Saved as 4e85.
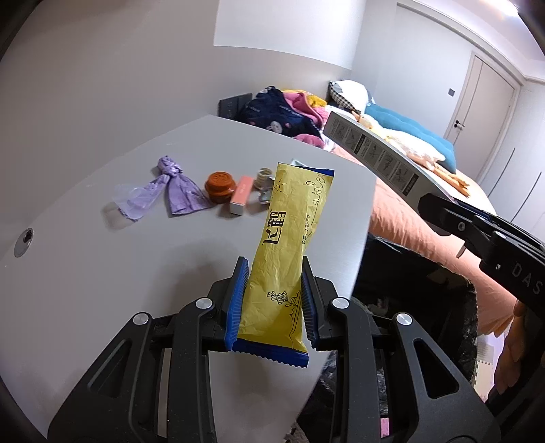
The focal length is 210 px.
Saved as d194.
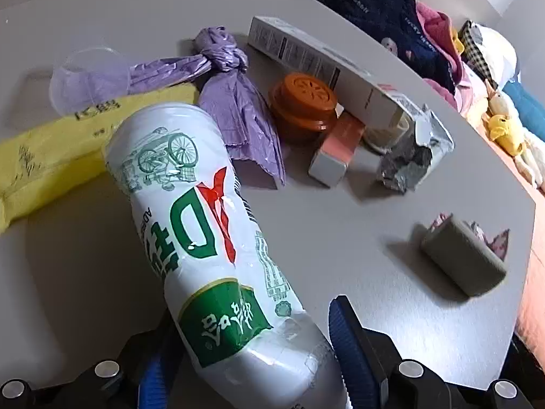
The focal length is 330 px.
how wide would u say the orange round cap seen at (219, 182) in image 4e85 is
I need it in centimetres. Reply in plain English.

Side to side, the width of the orange round cap seen at (219, 182) in image 4e85 is about 4 cm.

